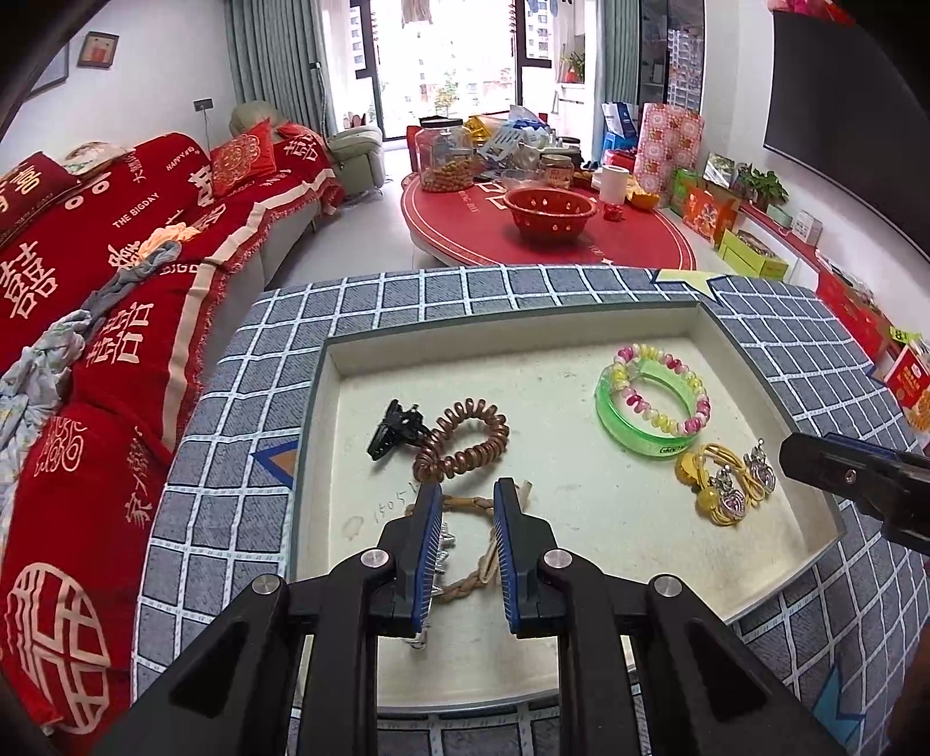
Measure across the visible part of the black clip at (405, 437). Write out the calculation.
Real size ≈ 2.5 cm
Edge pixels: (379, 424), (420, 445)
Size in pixels = √((420 − 379)² + (445 − 424)²) = 46 px
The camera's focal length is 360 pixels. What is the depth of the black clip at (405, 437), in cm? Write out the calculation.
Distance = focal length × real size / size in pixels = 360 × 2.5 / 46 = 19.6 cm
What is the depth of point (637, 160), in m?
1.84
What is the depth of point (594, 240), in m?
0.64
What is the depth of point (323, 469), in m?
0.19
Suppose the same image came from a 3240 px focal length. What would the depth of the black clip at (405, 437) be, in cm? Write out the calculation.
Distance = focal length × real size / size in pixels = 3240 × 2.5 / 46 = 176.1 cm
